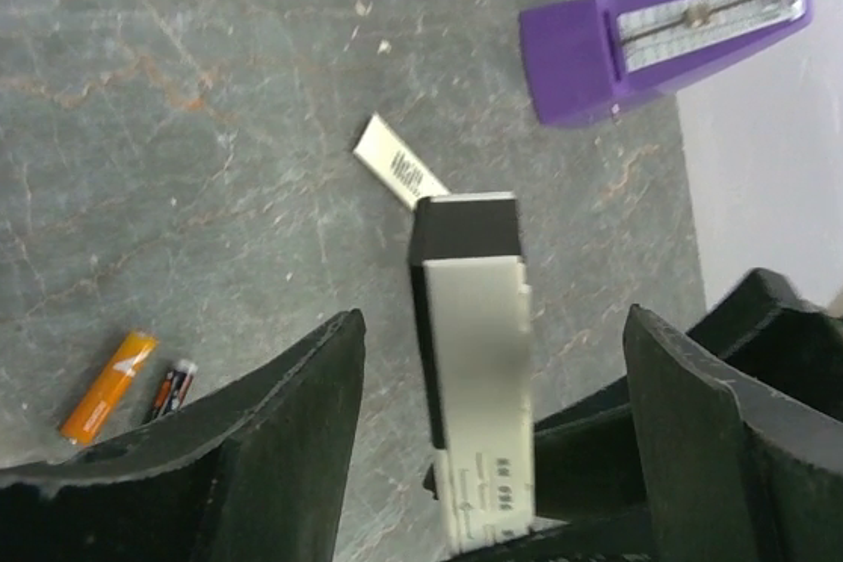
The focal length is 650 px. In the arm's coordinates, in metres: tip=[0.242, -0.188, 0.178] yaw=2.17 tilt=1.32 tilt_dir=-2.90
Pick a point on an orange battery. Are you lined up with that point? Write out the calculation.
Orange battery: at (108, 387)
Spot straight below the gripper: (146, 364)
Offset right in the image ~ -0.013 m
Offset up in the image ~ -0.010 m
Image right, in the arm's axes = (cos(yaw), sin(yaw)) = (cos(2.17), sin(2.17)) = (-0.564, 0.826)
Image up, in the arm's axes = (-sin(yaw), cos(yaw)) = (-0.826, -0.564)
Move = offset right * image right + offset up * image up = -0.013 * (-0.564, 0.826) + (-0.010) * (-0.826, -0.564) = (0.016, -0.005) m
Goal = tip + move = (0.242, -0.188) + (0.016, -0.005) = (0.258, -0.193) m
Length of the move = sqrt(0.016**2 + (-0.005)**2) = 0.017 m
Lined up (within 0.02 m)? 0.017 < 0.02, so yes
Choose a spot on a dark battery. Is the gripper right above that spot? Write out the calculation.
Dark battery: at (169, 389)
Spot straight below the gripper: (146, 364)
Offset right in the image ~ 0.012 m
Offset up in the image ~ -0.009 m
Image right, in the arm's axes = (cos(yaw), sin(yaw)) = (cos(2.17), sin(2.17)) = (-0.564, 0.826)
Image up, in the arm's axes = (-sin(yaw), cos(yaw)) = (-0.826, -0.564)
Move = offset right * image right + offset up * image up = 0.012 * (-0.564, 0.826) + (-0.009) * (-0.826, -0.564) = (0.001, 0.015) m
Goal = tip + move = (0.242, -0.188) + (0.001, 0.015) = (0.243, -0.173) m
Length of the move = sqrt(0.001**2 + 0.015**2) = 0.015 m
Lined up (within 0.02 m)? 0.015 < 0.02, so yes
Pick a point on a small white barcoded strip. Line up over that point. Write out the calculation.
Small white barcoded strip: at (398, 162)
Spot straight below the gripper: (146, 364)
Offset right in the image ~ 0.129 m
Offset up in the image ~ 0.123 m
Image right, in the arm's axes = (cos(yaw), sin(yaw)) = (cos(2.17), sin(2.17)) = (-0.564, 0.826)
Image up, in the arm's axes = (-sin(yaw), cos(yaw)) = (-0.826, -0.564)
Move = offset right * image right + offset up * image up = 0.129 * (-0.564, 0.826) + 0.123 * (-0.826, -0.564) = (-0.174, 0.037) m
Goal = tip + move = (0.242, -0.188) + (-0.174, 0.037) = (0.068, -0.151) m
Length of the move = sqrt((-0.174)**2 + 0.037**2) = 0.178 m
Already lined up (within 0.02 m)? 0.178 >= 0.02, so no
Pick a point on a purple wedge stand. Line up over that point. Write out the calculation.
Purple wedge stand: at (654, 40)
Spot straight below the gripper: (146, 364)
Offset right in the image ~ 0.293 m
Offset up in the image ~ 0.250 m
Image right, in the arm's axes = (cos(yaw), sin(yaw)) = (cos(2.17), sin(2.17)) = (-0.564, 0.826)
Image up, in the arm's axes = (-sin(yaw), cos(yaw)) = (-0.826, -0.564)
Move = offset right * image right + offset up * image up = 0.293 * (-0.564, 0.826) + 0.250 * (-0.826, -0.564) = (-0.372, 0.101) m
Goal = tip + move = (0.242, -0.188) + (-0.372, 0.101) = (-0.130, -0.087) m
Length of the move = sqrt((-0.372)**2 + 0.101**2) = 0.385 m
Already lined up (within 0.02 m)? 0.385 >= 0.02, so no
